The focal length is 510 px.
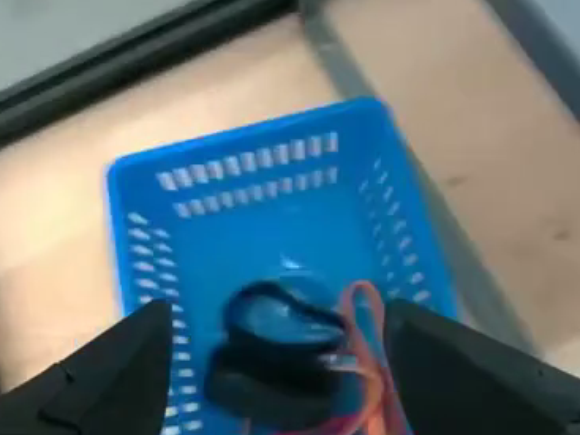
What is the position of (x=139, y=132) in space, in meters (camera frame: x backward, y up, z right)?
(-0.259, 0.044, -0.078)

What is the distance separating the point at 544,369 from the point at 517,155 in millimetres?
192

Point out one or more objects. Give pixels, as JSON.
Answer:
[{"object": "orange band", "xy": [370, 364]}]

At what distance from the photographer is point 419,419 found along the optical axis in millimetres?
92

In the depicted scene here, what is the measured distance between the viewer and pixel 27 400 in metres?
0.059

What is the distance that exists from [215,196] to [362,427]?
0.371ft

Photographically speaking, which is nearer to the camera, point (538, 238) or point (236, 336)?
point (236, 336)

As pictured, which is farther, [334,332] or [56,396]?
[334,332]

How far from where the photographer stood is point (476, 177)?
24.6 cm

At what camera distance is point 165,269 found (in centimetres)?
21.3

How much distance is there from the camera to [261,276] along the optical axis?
0.228 m

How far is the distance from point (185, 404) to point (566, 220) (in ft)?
0.598

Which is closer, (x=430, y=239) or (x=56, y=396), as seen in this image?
(x=56, y=396)

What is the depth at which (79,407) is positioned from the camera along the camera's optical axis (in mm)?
59

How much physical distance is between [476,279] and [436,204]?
3.7 centimetres

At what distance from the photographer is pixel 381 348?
212 millimetres

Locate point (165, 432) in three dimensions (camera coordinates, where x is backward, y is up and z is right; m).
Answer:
(-0.179, -0.078, -0.045)

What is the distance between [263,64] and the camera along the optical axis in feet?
0.881
